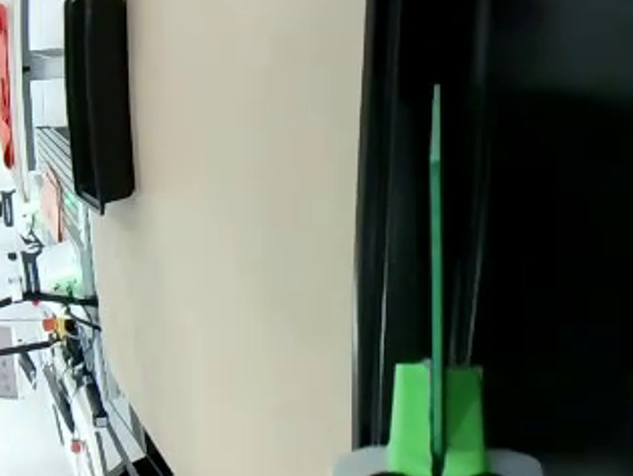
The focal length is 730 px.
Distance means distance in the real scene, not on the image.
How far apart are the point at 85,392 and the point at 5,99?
812mm

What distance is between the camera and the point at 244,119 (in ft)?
1.14

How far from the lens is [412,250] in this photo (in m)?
0.20

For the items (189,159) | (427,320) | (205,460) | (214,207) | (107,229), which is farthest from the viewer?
(107,229)

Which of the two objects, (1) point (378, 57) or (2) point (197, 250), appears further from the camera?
(2) point (197, 250)

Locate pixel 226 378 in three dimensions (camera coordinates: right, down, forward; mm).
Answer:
(-56, 84, 427)

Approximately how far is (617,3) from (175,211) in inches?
14.26

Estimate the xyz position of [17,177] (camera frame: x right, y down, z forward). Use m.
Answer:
(-0.767, -0.146, 1.723)

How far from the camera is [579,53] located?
0.16 meters

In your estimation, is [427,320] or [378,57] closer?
[378,57]

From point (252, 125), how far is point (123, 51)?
0.25 meters

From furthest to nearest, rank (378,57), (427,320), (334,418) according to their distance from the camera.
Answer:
(334,418), (427,320), (378,57)

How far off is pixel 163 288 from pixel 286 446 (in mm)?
203

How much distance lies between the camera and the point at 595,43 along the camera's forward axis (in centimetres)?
15.4

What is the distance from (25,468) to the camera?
3.07m

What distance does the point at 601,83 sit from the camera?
155 millimetres

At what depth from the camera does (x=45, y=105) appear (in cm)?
252.6

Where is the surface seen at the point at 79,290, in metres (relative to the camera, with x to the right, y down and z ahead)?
(-0.603, 0.133, 1.755)

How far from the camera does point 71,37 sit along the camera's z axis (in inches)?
24.19

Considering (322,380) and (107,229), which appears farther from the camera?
(107,229)

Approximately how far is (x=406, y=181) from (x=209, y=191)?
232 millimetres

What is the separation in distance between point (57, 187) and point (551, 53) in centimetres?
203.2

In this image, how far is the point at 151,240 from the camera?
1.757ft
